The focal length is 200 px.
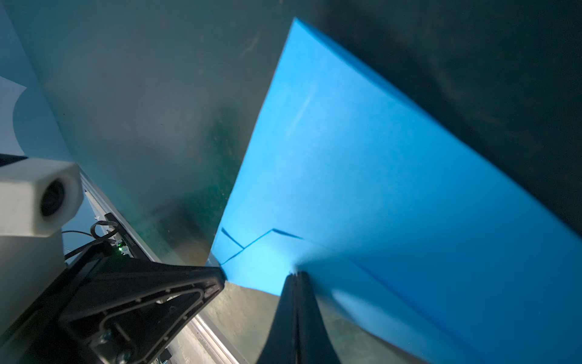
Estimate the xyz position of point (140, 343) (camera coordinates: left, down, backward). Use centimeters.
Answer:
(9.4, 10.2, -12.7)

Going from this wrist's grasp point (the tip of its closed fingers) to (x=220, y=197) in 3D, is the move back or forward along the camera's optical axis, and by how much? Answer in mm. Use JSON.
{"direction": "forward", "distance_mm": 19}

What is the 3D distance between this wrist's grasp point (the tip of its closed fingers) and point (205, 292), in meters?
0.08

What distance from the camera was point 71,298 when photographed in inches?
4.24

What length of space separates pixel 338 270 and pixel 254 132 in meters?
0.06

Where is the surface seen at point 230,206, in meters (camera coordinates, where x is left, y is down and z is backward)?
(0.032, 0.018, -0.106)

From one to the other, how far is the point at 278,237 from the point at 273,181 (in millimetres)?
27

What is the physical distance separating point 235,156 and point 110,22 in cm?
11.0

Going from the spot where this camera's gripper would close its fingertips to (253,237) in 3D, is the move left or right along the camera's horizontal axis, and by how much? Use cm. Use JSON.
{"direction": "left", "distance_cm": 1.8}

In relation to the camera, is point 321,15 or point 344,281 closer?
point 321,15

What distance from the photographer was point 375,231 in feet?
0.20

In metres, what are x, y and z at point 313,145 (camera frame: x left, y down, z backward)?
(-0.006, -0.007, -0.061)

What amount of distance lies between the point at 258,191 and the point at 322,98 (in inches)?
1.87

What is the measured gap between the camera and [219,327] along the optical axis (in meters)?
0.21

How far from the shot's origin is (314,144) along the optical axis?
6.1cm

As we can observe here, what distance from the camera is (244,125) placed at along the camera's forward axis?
0.269 ft

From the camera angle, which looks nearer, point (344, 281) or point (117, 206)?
point (344, 281)

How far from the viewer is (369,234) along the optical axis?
6.3 centimetres

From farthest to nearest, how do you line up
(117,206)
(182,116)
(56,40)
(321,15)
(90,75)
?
(117,206) → (56,40) → (90,75) → (182,116) → (321,15)

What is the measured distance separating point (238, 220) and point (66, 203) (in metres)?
0.10

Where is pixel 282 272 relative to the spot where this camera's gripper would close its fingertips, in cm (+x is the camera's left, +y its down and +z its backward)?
(0.4, -0.3, -0.6)

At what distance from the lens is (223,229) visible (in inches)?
4.71

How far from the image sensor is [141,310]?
0.449ft

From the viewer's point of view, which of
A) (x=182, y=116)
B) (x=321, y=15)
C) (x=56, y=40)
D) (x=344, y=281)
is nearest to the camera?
(x=321, y=15)

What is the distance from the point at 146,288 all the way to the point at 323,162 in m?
0.13

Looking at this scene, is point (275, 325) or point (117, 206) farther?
point (117, 206)

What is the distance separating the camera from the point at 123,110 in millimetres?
150
